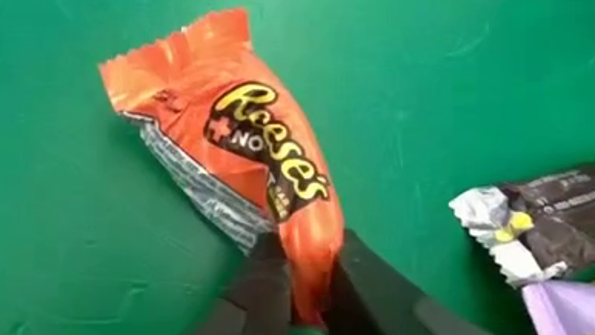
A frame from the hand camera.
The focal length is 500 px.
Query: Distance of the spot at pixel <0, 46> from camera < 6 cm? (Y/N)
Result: N
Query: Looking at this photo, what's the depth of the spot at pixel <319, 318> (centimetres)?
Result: 9.6 cm
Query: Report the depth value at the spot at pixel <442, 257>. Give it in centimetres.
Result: 12.7 cm
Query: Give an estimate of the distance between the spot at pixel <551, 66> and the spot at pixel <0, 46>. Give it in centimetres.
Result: 15.3 cm
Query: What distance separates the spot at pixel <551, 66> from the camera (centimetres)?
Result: 15.9 cm
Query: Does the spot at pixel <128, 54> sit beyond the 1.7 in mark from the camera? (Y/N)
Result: Y
